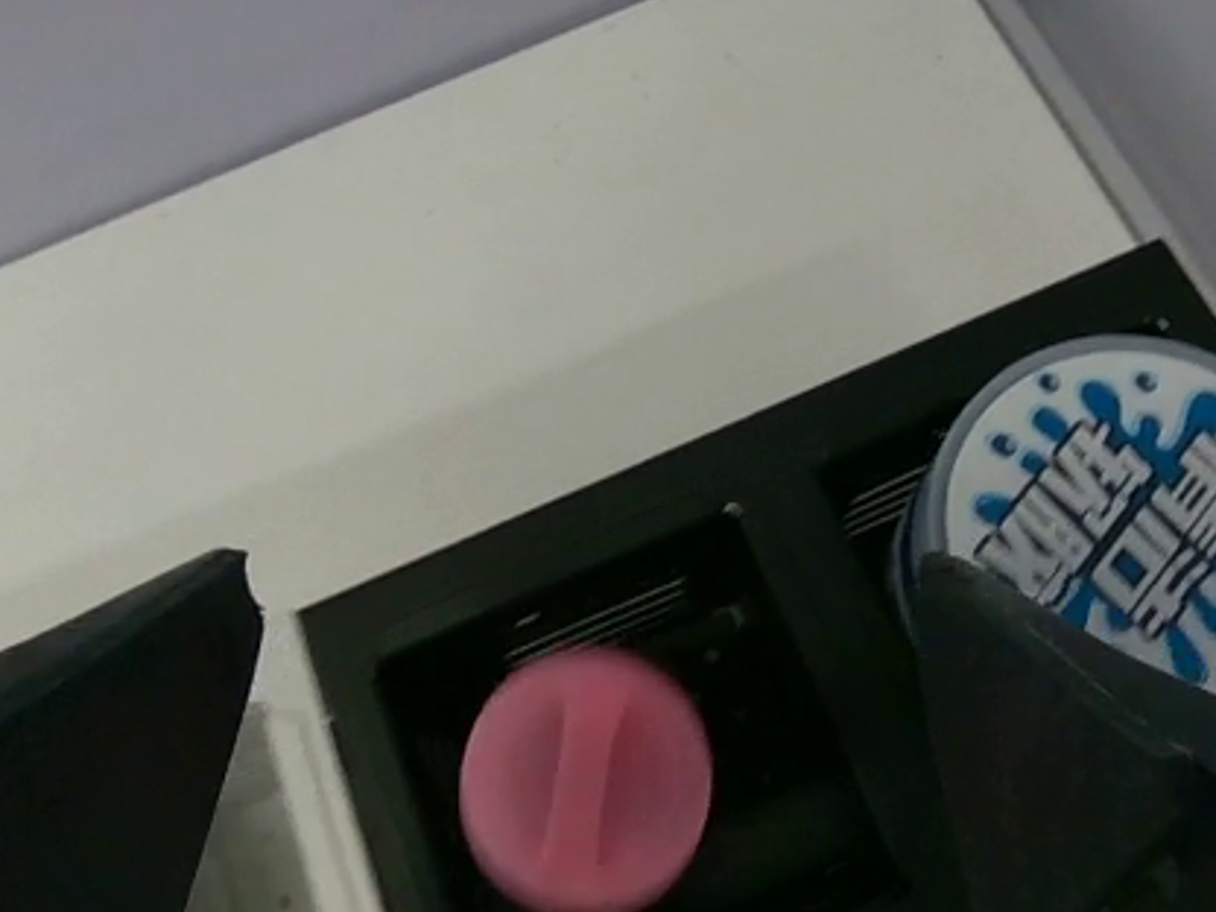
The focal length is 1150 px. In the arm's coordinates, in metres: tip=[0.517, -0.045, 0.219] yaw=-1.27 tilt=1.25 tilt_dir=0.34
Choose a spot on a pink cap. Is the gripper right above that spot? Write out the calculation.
Pink cap: pixel (583, 796)
Where the gripper would land: (622, 648)
Error right in the image ~ -0.006 m
Error up in the image ~ -0.024 m
Image right, in the arm's axes = (cos(yaw), sin(yaw)) = (cos(-1.27), sin(-1.27)) = (0.296, -0.955)
Image up, in the arm's axes = (-sin(yaw), cos(yaw)) = (0.955, 0.296)
Move = error right * image right + error up * image up = -0.006 * (0.296, -0.955) + (-0.024) * (0.955, 0.296) = (-0.025, -0.001) m
Target = tip + move = (0.517, -0.045) + (-0.025, -0.001) = (0.492, -0.046) m
Length of the move = sqrt((-0.025)**2 + (-0.001)**2) = 0.025 m
Lined up (within 0.02 m)? 0.025 >= 0.02, so no
